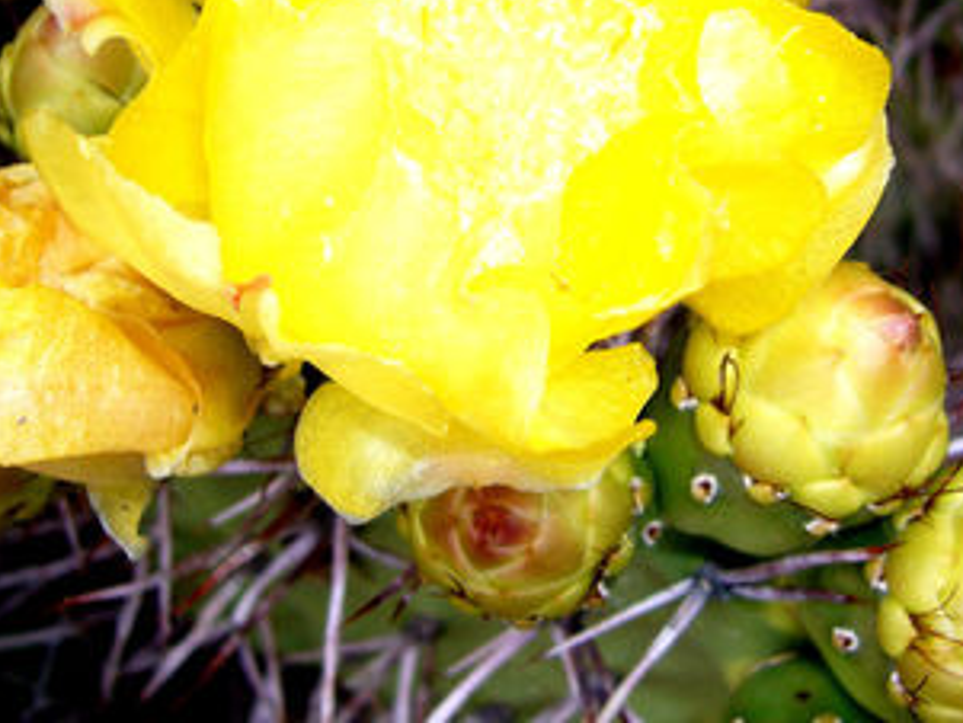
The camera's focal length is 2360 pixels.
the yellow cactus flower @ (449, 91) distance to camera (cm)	22.7
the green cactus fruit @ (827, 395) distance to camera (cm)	20.9
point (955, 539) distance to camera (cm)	21.6
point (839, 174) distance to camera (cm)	21.1
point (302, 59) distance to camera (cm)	20.8
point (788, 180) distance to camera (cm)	20.8
